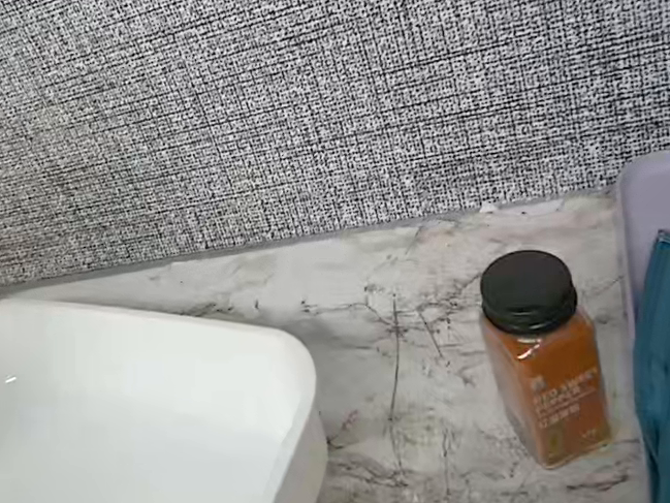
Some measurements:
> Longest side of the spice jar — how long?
The length of the spice jar is about 11.0 cm.
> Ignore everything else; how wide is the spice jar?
To fit around the spice jar, the fingers should spread 5.0 cm.
